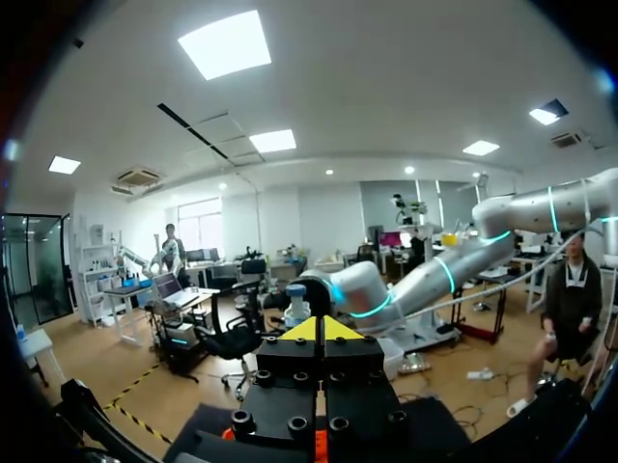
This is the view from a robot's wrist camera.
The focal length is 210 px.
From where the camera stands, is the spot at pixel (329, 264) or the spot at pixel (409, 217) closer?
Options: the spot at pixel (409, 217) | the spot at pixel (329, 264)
the spot at pixel (409, 217)

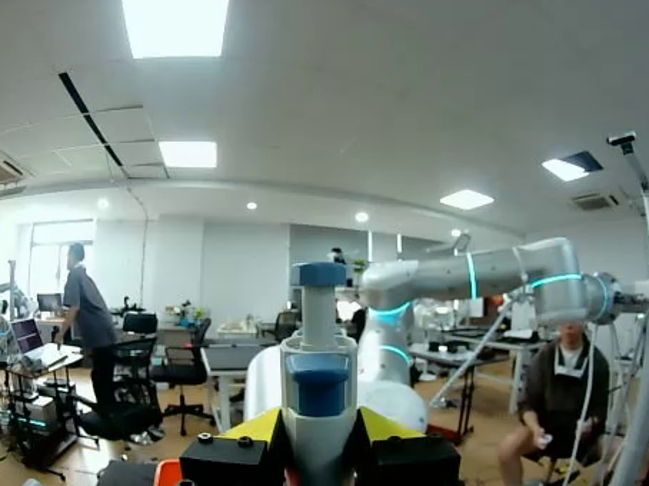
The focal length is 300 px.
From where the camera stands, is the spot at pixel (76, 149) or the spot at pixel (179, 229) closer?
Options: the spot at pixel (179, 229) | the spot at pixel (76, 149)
the spot at pixel (76, 149)

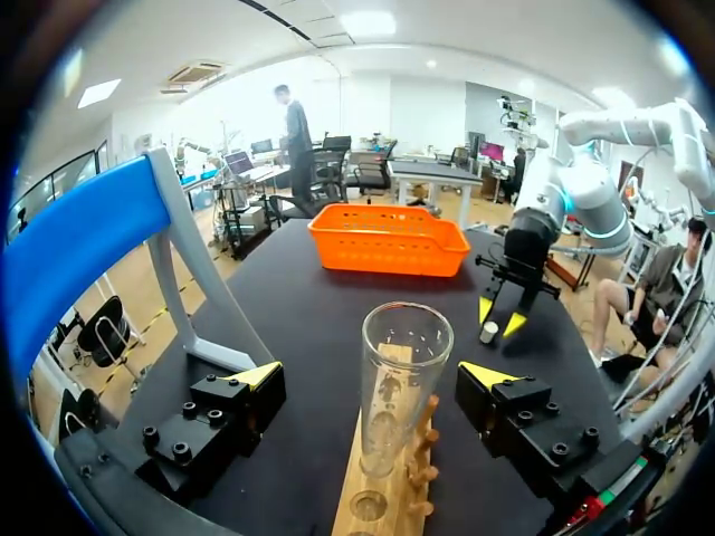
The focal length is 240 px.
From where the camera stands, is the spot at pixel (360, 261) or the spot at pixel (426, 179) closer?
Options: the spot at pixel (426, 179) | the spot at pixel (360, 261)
the spot at pixel (360, 261)

